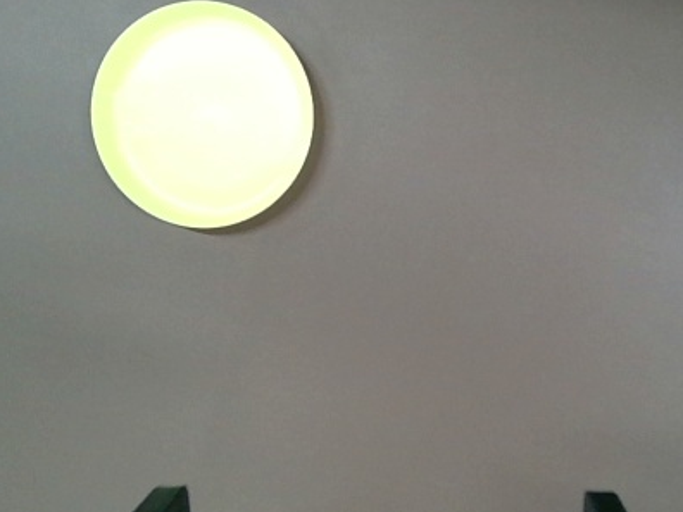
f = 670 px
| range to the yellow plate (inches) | 22.0 |
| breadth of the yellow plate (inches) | 7.3 |
